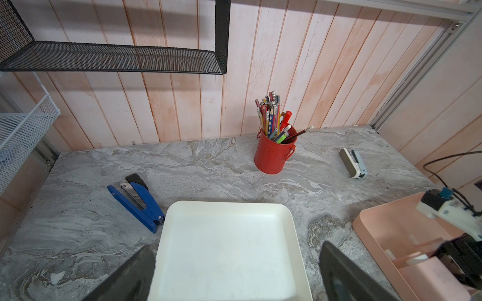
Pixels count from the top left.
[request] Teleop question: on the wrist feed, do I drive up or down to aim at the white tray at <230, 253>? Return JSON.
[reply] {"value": "down"}
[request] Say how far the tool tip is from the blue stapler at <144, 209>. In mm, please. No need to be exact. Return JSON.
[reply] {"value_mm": 330}
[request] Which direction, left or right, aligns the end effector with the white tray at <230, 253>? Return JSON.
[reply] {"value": "left"}
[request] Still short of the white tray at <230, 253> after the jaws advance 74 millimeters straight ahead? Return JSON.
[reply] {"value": true}
